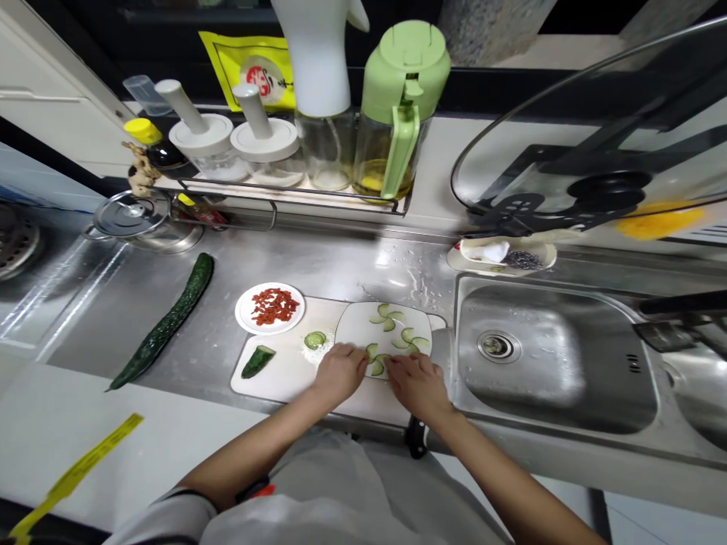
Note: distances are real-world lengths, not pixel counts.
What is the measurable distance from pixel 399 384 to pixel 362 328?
0.475 ft

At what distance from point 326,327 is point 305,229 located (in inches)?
12.92

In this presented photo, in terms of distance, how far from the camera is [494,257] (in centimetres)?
51.6

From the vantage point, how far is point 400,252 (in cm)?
59.7

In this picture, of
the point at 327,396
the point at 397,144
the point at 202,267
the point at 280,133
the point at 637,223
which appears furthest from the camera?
the point at 202,267

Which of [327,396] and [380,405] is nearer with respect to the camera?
[327,396]

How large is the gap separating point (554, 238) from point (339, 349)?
448 mm

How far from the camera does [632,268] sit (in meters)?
0.625

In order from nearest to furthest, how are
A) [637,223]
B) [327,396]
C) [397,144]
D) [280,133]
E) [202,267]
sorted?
[397,144] < [280,133] < [327,396] < [637,223] < [202,267]

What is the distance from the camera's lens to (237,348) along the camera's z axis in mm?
483

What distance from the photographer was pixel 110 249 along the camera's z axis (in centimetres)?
57.3

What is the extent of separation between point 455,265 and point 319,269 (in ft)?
1.043

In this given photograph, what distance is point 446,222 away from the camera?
537 mm

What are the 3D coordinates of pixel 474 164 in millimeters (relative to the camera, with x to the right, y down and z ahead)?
(161, -211, 372)

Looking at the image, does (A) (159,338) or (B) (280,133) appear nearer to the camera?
(B) (280,133)

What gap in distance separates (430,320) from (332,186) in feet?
1.269

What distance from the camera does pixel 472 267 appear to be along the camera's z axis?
56.0 cm

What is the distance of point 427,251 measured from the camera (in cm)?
59.9

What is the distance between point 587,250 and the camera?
572 millimetres

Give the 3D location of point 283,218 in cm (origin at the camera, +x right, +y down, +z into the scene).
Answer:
(-20.9, -18.8, 59.8)

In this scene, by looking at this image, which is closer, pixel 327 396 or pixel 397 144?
pixel 397 144

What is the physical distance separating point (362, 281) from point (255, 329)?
0.881 feet

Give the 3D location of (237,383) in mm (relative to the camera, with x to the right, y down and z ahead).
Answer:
(-245, 285, 446)
